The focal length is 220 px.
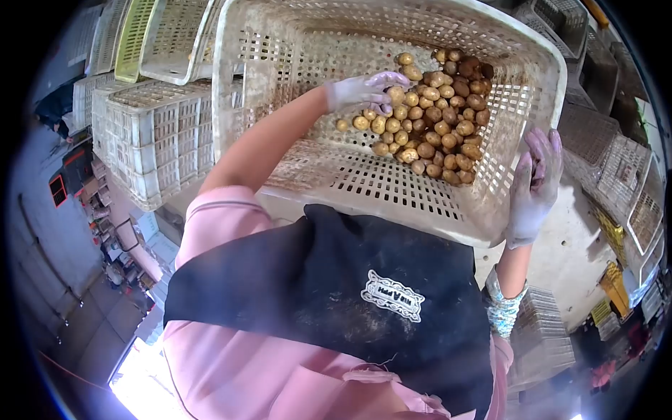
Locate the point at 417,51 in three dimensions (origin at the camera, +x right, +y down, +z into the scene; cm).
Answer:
(18.5, -37.5, 38.8)

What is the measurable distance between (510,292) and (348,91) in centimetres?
42.3

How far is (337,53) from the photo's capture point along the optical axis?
0.444m

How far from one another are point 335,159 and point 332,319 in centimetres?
38.4

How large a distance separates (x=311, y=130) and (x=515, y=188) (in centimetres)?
50.1

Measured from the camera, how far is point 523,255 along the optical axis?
0.233 meters

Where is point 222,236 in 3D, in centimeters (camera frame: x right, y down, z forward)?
(-10.4, 2.3, 18.1)

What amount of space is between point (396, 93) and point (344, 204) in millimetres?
224

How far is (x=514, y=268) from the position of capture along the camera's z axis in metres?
0.243

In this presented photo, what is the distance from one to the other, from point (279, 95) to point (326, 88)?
19.9 cm

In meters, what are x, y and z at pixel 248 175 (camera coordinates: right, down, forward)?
(-0.127, -0.050, 0.298)

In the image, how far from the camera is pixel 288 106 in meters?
0.317

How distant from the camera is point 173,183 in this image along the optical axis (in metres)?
0.503

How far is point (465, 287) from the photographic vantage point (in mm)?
215

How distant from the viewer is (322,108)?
349 millimetres

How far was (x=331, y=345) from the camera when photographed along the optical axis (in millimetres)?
140

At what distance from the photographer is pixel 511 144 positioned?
0.928 ft
